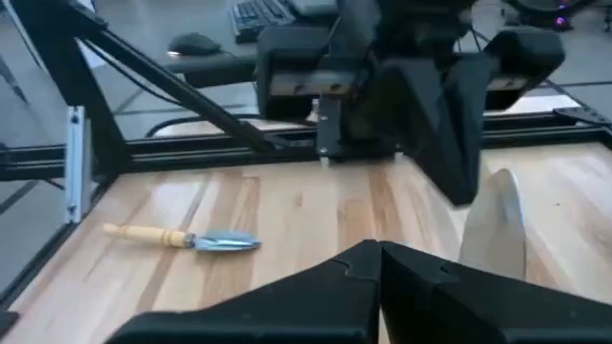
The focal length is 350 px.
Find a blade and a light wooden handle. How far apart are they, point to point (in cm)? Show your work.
Blade: at (217, 241), depth ≈ 38.3 cm
Light wooden handle: at (143, 233), depth ≈ 38.8 cm
Difference in the image plane ≈ 8.6 cm
Depth difference = 38.8 - 38.3 = 0.5 cm
Distance = √(difference in the image plane² + depth difference²) = √(8.6² + 0.5²) = 8.6 cm
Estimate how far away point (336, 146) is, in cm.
50.6
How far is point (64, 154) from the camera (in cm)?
53.9
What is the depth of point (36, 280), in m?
0.361
